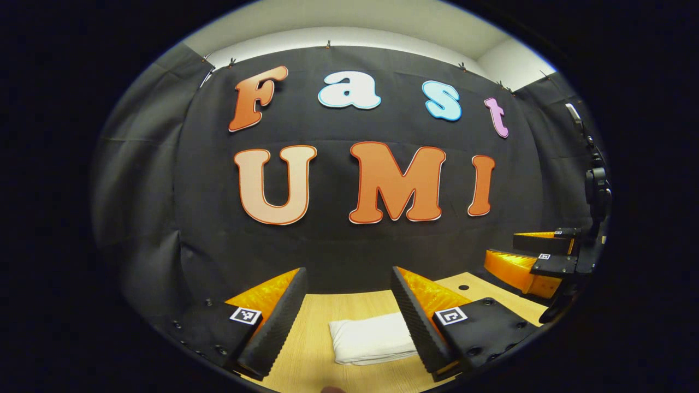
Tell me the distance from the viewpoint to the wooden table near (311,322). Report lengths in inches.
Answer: 14.8 in
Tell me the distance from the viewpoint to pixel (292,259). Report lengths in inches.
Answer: 20.3 in
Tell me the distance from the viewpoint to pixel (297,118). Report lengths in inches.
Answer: 17.8 in
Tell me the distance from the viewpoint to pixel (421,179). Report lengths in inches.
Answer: 19.8 in
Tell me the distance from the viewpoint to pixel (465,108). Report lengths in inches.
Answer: 19.2 in
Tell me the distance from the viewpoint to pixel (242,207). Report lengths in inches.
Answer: 18.8 in
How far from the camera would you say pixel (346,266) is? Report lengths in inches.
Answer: 21.1 in
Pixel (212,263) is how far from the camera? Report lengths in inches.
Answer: 19.4 in
